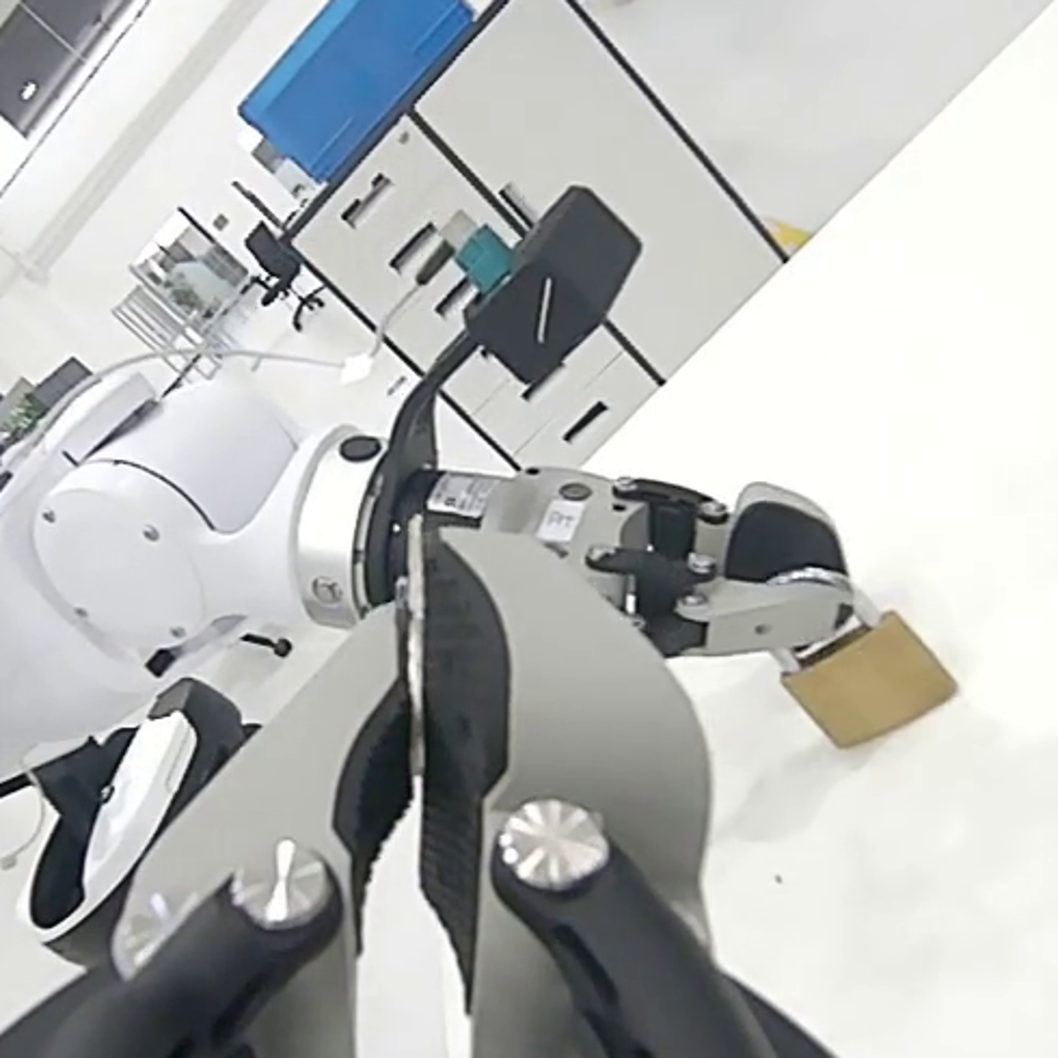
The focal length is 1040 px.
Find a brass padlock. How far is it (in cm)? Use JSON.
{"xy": [871, 681], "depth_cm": 34.1}
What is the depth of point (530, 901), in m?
0.08
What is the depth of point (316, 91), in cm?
206.2
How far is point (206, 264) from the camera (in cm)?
576.8
